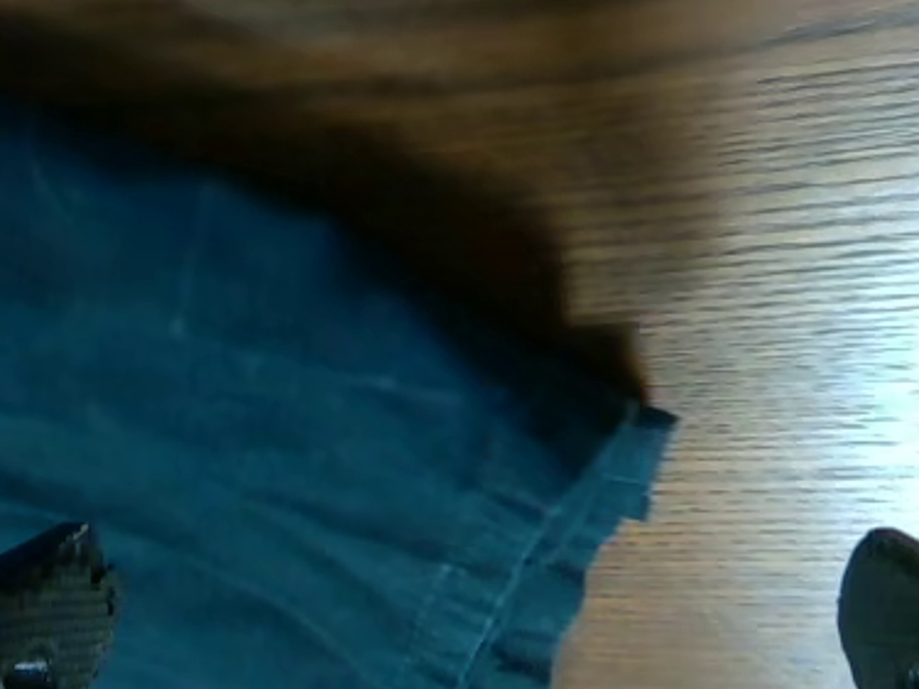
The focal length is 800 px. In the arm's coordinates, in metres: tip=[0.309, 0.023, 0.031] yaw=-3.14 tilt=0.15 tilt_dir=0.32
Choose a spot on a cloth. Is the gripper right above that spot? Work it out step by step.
Cloth: at (37, 337)
Spot straight below the gripper: (509, 384)
Gap right in the picture ≈ -0.084 m
Gap up in the picture ≈ 0.000 m
Picture right, in the arm's axes = (cos(yaw), sin(yaw)) = (cos(-3.14), sin(-3.14)) = (-1.000, -0.002)
Picture up, in the arm's axes = (-sin(yaw), cos(yaw)) = (0.002, -1.000)
Move = gap right × picture right + gap up × picture up = -0.084 × (-1.000, -0.002) + 0.000 × (0.002, -1.000) = (0.084, 0.000) m
New position = tip + move = (0.309, 0.023) + (0.084, 0.000) = (0.393, 0.023) m
Length of the move = √(0.084² + 0.000²) = 0.084 m
Lined up (within 0.02 m)? 0.084 ≥ 0.02, so no
